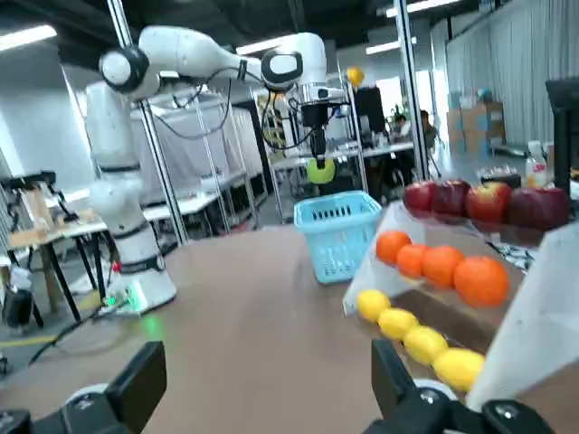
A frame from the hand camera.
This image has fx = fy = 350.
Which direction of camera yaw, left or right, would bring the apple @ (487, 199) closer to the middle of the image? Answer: right
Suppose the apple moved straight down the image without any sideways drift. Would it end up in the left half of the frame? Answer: no
